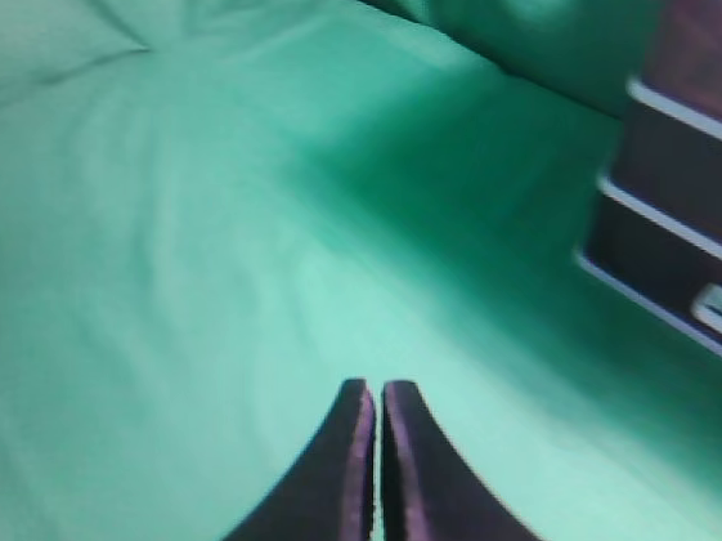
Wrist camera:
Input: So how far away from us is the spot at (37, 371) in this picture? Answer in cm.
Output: Approximately 57cm
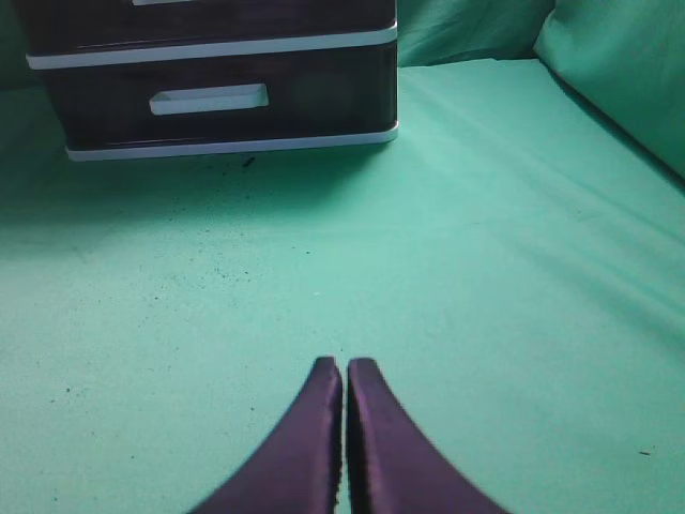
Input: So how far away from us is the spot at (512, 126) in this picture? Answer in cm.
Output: Approximately 49cm
